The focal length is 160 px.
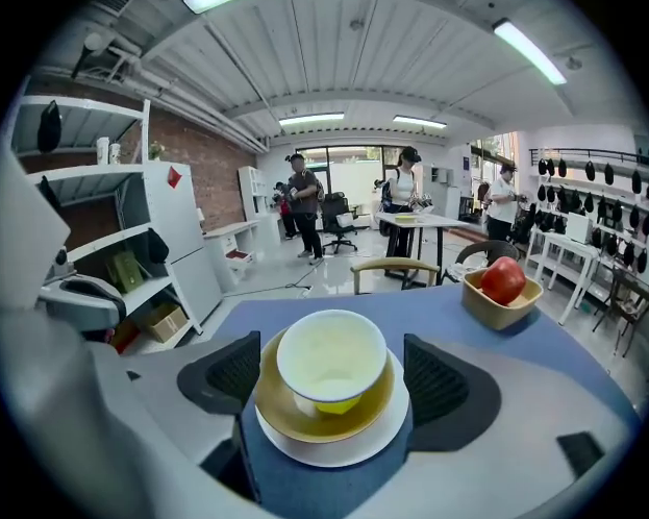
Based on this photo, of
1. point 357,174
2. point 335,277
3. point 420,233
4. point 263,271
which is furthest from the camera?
point 357,174

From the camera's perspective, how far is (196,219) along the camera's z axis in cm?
129.2

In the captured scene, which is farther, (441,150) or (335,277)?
(441,150)

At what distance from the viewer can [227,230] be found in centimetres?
203.5

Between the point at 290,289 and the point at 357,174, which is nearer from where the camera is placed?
the point at 290,289

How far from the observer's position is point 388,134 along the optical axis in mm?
3532

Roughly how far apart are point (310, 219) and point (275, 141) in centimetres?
316.9

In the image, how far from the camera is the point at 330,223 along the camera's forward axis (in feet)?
9.91

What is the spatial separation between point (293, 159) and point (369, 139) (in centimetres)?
325.2

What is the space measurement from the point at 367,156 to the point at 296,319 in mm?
5088

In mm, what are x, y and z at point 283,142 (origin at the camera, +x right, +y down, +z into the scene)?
(-1110, -3169, 3618)

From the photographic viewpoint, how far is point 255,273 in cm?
235.4

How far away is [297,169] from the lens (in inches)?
77.63

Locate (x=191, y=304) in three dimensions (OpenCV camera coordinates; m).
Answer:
(-1.228, 0.419, 1.177)

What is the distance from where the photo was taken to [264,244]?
3380 millimetres

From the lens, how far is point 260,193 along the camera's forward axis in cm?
348.7

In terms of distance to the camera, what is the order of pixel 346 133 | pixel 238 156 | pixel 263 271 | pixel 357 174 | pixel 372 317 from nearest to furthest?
pixel 372 317
pixel 263 271
pixel 238 156
pixel 346 133
pixel 357 174

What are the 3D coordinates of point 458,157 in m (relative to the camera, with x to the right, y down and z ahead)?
(4.359, -3.305, 3.619)

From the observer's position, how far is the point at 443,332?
0.19 m

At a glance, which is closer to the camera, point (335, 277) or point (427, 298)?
point (427, 298)

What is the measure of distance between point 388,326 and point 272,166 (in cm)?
485.5

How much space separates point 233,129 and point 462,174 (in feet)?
21.22

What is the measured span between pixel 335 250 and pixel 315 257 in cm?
43.0
